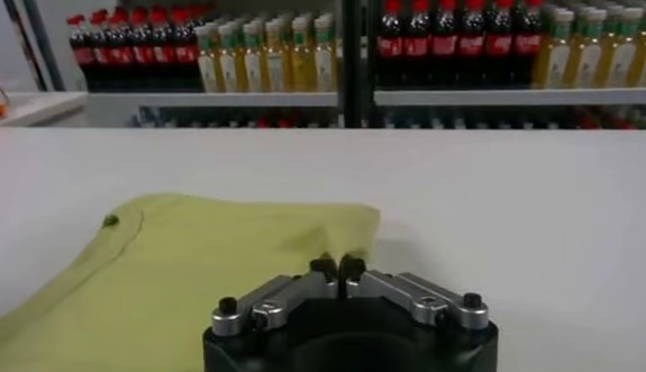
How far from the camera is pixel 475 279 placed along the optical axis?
299mm

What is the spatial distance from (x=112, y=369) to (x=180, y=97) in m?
1.052

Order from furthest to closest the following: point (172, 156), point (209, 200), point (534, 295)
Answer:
point (172, 156) > point (209, 200) > point (534, 295)

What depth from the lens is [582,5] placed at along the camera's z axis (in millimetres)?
999

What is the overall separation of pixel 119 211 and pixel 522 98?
0.985 meters

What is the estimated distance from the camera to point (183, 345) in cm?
25.5

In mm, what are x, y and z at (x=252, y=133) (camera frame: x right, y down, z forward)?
(-115, -86, 609)

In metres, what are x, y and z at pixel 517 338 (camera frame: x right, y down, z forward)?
(0.131, 0.103, 0.248)

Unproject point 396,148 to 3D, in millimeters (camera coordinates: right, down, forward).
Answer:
(103, -53, 526)

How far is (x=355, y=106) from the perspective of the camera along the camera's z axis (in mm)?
1002

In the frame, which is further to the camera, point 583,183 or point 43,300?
point 583,183

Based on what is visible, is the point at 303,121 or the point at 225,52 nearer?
the point at 225,52

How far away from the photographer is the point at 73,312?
28.3 cm

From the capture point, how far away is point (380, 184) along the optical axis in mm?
442

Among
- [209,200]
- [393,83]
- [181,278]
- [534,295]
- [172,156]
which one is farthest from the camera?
[393,83]

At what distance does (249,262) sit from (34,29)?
213.8cm

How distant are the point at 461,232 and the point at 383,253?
82 millimetres

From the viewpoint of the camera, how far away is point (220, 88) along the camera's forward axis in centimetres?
115.4

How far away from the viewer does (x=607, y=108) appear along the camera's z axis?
1117 millimetres

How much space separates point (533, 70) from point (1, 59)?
239.5cm

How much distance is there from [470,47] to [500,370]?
933 millimetres

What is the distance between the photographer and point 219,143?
0.583m

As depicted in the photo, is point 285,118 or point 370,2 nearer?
point 370,2
